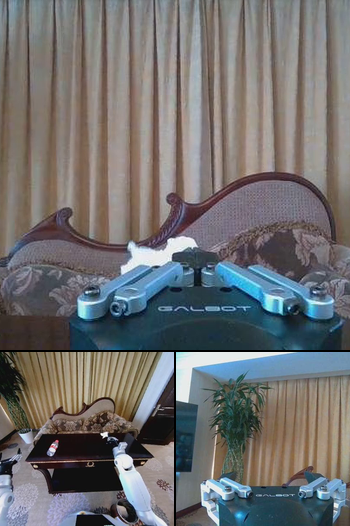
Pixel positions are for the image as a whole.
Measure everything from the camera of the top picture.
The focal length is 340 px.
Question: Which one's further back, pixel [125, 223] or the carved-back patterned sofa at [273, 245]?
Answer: Pixel [125, 223]

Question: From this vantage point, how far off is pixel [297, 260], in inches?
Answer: 53.6 inches

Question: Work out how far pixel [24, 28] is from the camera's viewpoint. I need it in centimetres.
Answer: 229.6 centimetres

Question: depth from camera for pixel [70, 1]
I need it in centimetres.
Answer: 229.3 centimetres

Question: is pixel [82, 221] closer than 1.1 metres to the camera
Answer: No

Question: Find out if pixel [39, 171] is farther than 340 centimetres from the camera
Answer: No

